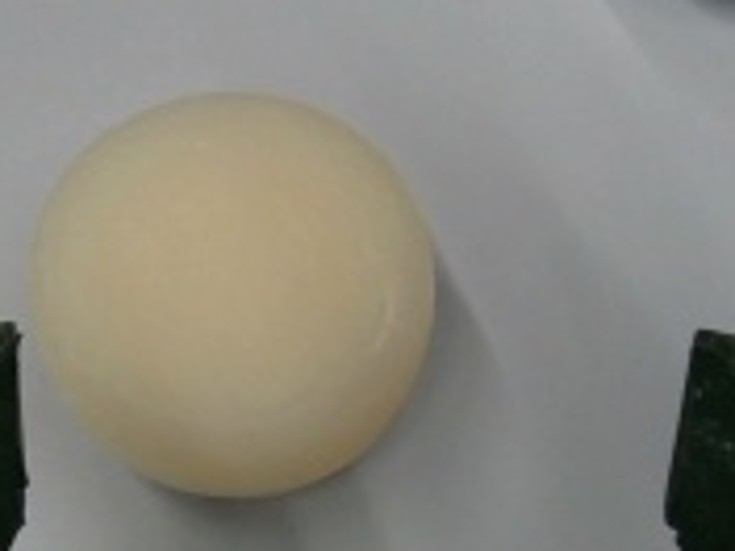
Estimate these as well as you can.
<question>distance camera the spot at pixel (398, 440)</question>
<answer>16.4 cm</answer>
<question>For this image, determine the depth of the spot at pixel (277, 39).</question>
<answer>20.0 cm</answer>
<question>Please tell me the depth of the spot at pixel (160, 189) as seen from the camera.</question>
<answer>14.0 cm</answer>
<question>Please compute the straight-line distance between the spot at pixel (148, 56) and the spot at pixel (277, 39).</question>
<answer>2.8 cm</answer>
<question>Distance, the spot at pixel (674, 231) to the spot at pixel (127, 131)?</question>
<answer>10.8 cm</answer>
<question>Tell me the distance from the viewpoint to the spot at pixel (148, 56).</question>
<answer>19.5 cm</answer>
